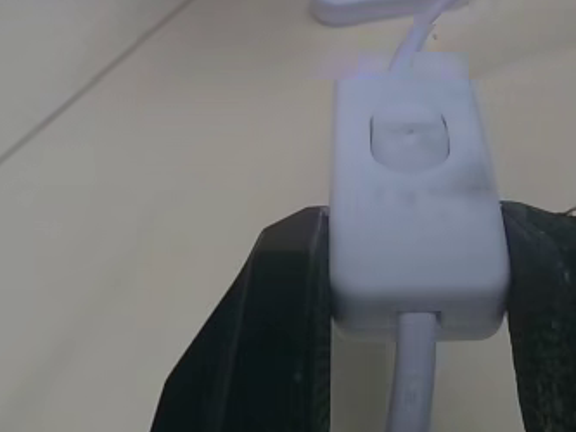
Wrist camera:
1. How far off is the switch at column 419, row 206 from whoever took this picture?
The depth is 0.087 m.
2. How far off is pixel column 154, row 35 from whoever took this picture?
The depth is 0.295 m.
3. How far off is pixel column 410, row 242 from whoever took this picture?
The depth is 0.084 m.
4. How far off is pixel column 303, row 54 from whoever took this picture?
The depth is 0.271 m.
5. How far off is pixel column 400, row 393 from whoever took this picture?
The depth is 0.083 m.
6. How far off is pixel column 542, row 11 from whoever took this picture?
The depth is 0.262 m.
